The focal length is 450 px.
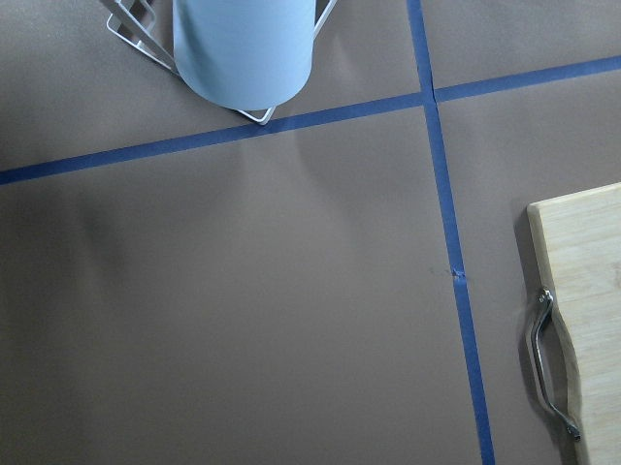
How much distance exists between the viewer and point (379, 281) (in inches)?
13.16

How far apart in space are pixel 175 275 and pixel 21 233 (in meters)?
0.119

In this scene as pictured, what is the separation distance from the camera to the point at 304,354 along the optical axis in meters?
0.338

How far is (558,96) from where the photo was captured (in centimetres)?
32.6

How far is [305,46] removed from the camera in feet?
0.735

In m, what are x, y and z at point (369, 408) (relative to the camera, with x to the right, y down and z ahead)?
(0.044, 0.130, 0.339)

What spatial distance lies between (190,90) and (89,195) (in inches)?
4.23

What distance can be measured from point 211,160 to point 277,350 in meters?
0.149

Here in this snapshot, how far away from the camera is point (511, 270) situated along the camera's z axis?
0.333m

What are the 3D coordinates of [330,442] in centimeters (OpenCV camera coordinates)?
(1.5, 15.7, 34.1)

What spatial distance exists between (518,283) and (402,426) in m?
0.138

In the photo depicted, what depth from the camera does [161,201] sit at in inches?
13.13

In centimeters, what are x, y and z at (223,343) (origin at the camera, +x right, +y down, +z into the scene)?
(-6.5, 8.1, 33.8)

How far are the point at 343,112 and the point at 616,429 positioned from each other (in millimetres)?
306

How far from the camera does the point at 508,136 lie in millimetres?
328

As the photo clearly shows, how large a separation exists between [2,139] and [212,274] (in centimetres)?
18.5

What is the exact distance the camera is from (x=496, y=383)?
1.106 feet

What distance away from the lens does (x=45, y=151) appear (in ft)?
1.091
